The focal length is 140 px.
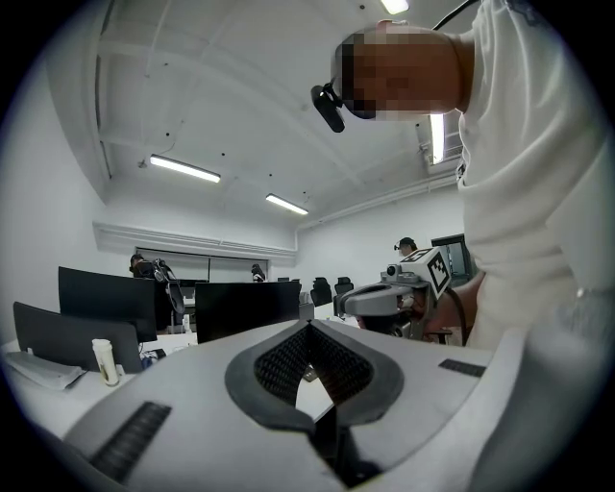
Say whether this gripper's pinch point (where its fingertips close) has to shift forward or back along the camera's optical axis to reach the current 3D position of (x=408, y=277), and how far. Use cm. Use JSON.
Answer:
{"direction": "forward", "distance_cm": 9.6}

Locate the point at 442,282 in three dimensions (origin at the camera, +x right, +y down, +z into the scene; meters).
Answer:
(0.211, 0.056, 0.179)

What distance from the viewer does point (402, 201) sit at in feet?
9.909

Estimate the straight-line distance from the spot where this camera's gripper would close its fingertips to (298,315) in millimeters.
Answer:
903

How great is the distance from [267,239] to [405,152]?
13.381 feet

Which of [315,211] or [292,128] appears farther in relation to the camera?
[315,211]

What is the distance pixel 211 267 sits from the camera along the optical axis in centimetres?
332.0

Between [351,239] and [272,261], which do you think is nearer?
[351,239]

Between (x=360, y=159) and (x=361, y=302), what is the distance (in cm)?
324.0

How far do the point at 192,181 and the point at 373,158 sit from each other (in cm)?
398.8

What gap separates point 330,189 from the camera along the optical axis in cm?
365.0

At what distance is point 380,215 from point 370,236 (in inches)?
22.74

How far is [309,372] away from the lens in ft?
1.863

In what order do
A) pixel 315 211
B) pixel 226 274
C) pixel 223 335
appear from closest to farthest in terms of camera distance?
pixel 223 335, pixel 226 274, pixel 315 211

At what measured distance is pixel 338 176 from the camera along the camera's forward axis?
3.144 metres

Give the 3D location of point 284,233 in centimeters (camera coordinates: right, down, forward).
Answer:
(-78.8, -47.9, 478.8)

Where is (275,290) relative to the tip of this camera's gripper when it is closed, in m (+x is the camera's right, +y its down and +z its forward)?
(-0.199, 0.196, 0.697)

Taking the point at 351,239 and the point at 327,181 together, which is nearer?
the point at 327,181

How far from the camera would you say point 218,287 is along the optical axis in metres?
0.573

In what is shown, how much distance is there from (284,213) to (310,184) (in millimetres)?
1562

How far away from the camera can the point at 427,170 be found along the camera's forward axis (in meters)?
2.429

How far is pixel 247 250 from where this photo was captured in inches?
145.33

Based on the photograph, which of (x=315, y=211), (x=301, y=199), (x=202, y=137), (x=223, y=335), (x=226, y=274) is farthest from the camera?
(x=315, y=211)

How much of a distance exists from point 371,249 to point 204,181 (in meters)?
4.236

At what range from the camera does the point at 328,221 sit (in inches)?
166.83

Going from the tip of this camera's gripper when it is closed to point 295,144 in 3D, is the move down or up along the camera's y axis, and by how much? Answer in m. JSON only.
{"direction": "up", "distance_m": 1.869}

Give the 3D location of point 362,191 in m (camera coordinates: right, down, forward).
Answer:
(1.434, -1.480, 3.595)
